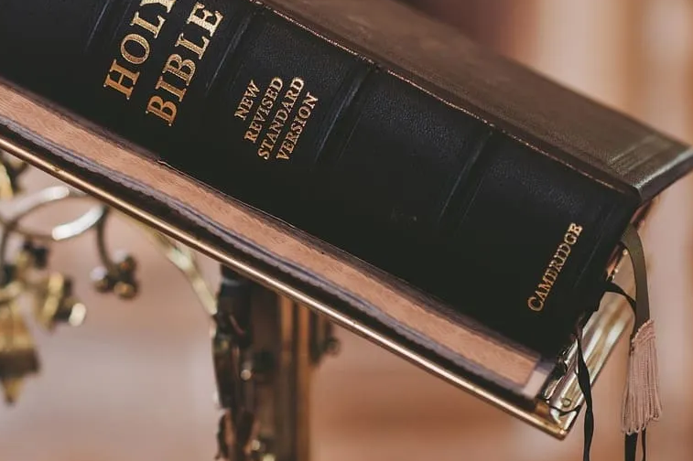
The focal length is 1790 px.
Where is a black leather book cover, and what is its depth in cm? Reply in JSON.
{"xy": [319, 101], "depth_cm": 76.5}
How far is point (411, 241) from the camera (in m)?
0.760
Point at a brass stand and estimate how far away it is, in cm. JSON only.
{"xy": [264, 379], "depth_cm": 89.2}
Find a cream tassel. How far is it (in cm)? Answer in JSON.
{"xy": [642, 381], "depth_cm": 76.2}
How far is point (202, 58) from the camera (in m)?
0.772
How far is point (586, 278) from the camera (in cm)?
74.5
